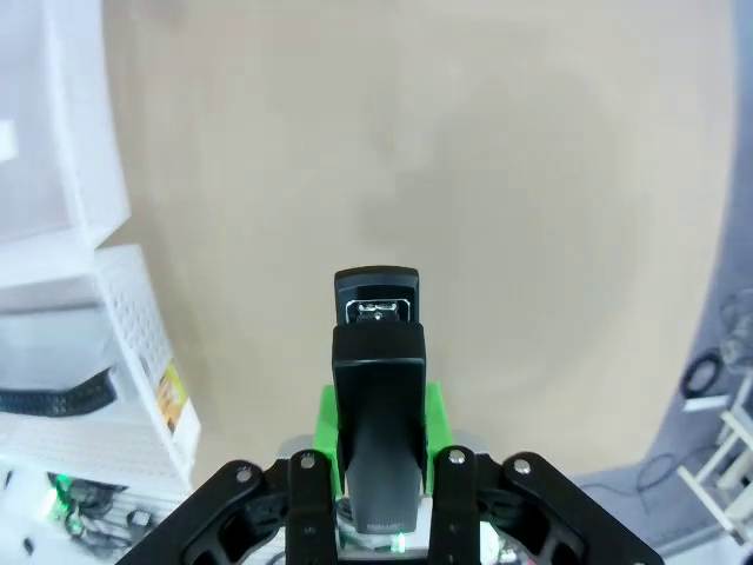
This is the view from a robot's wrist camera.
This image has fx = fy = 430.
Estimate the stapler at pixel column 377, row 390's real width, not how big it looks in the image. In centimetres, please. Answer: Roughly 2.4 centimetres.
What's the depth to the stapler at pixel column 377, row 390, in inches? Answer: Roughly 4.5 inches.
